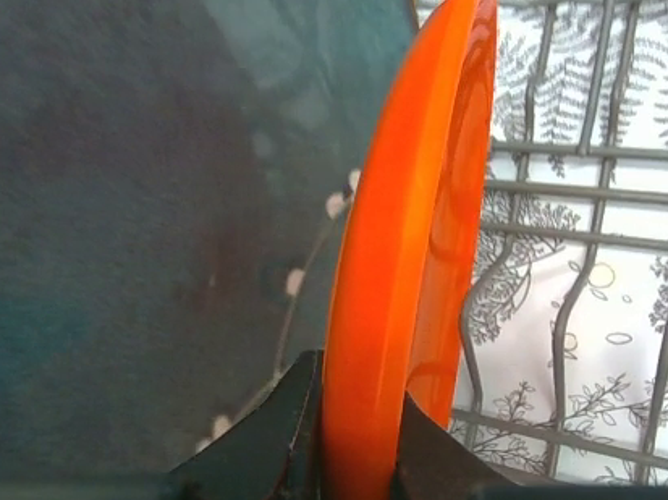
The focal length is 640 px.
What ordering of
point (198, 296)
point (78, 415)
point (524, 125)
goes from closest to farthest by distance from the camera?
point (78, 415) → point (198, 296) → point (524, 125)

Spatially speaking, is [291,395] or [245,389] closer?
[291,395]

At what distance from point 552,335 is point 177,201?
139 millimetres

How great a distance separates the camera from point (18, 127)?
115 millimetres

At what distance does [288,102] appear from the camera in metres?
0.183

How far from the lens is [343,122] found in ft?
0.677

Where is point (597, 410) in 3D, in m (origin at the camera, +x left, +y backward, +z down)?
(-0.090, -0.209, 0.054)

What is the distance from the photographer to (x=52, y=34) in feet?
0.387

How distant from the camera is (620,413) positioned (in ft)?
0.675

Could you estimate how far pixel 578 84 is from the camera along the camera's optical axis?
23.4 cm

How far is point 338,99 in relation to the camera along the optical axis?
20.0 cm

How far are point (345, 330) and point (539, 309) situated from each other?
0.154 m

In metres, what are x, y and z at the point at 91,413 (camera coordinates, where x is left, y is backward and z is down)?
(0.054, -0.139, 0.036)

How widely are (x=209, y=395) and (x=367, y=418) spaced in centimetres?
10.0

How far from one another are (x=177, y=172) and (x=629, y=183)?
0.155m

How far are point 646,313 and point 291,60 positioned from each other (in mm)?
141

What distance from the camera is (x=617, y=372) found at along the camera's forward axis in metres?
0.209

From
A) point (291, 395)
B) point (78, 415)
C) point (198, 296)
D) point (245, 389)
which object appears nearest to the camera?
point (291, 395)

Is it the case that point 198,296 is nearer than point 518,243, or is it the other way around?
point 198,296

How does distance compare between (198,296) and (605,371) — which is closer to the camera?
(198,296)

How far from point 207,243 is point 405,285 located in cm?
9.1

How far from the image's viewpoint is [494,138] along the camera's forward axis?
0.241 meters

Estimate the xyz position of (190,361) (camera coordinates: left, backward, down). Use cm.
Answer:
(3.8, -16.7, 3.0)
